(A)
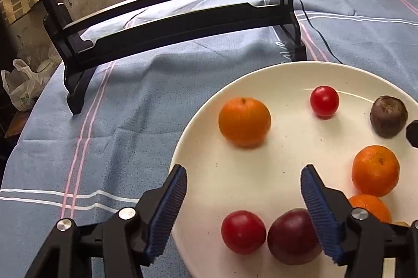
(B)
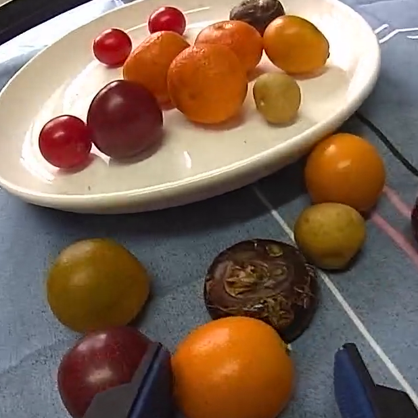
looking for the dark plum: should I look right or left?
Left.

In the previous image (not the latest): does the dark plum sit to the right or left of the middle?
Right.

